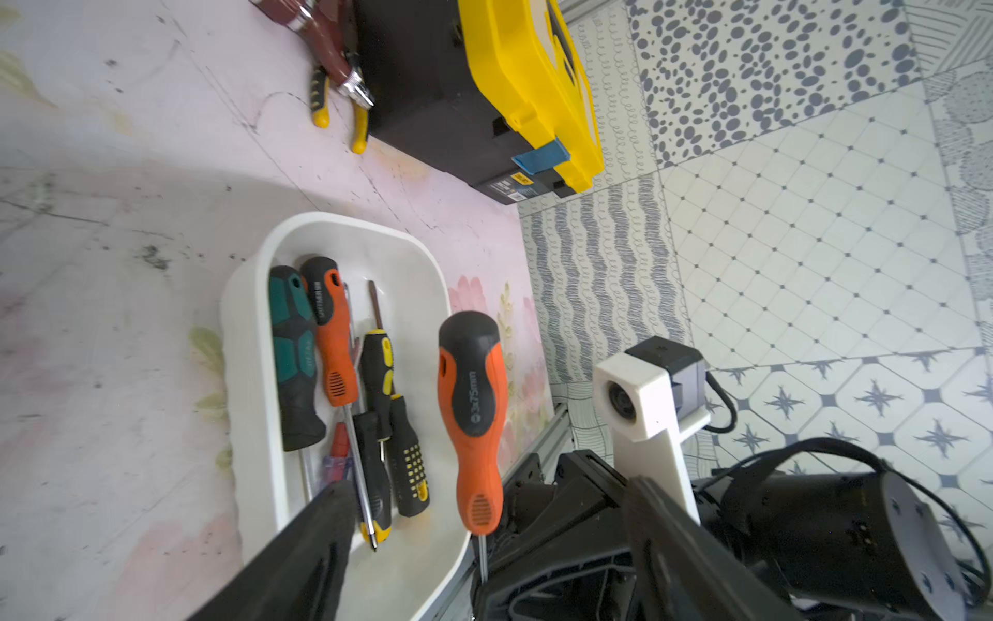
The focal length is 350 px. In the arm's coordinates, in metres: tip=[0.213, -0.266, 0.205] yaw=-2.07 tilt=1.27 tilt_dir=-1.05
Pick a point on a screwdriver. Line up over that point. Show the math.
Screwdriver: pixel (470, 360)
Going straight down, the gripper lands at: (175, 499)
Offset right in the image ~ 0.004 m
Offset up in the image ~ 0.040 m
Image right, in the arm's axes = (cos(yaw), sin(yaw)) = (cos(-2.07), sin(-2.07)) = (-0.479, -0.878)
Image up, in the arm's axes = (-sin(yaw), cos(yaw)) = (0.878, -0.479)
Move = offset right * image right + offset up * image up = 0.004 * (-0.479, -0.878) + 0.040 * (0.878, -0.479) = (0.033, -0.023) m
Goal = tip + move = (0.213, -0.266) + (0.033, -0.023) = (0.246, -0.289) m
Distance to move = sqrt(0.033**2 + (-0.023)**2) = 0.040 m
Lined up before the move (within 0.02 m)? 0.040 >= 0.02, so no
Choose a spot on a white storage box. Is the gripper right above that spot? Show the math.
White storage box: pixel (377, 253)
Going straight down, the gripper lands at: (175, 499)
Offset right in the image ~ 0.065 m
Offset up in the image ~ 0.169 m
Image right, in the arm's axes = (cos(yaw), sin(yaw)) = (cos(-2.07), sin(-2.07)) = (-0.479, -0.878)
Image up, in the arm's axes = (-sin(yaw), cos(yaw)) = (0.878, -0.479)
Move = offset right * image right + offset up * image up = 0.065 * (-0.479, -0.878) + 0.169 * (0.878, -0.479) = (0.117, -0.138) m
Goal = tip + move = (0.213, -0.266) + (0.117, -0.138) = (0.330, -0.404) m
Distance to move = sqrt(0.117**2 + (-0.138)**2) = 0.181 m
Lined up (within 0.02 m)? 0.181 >= 0.02, so no
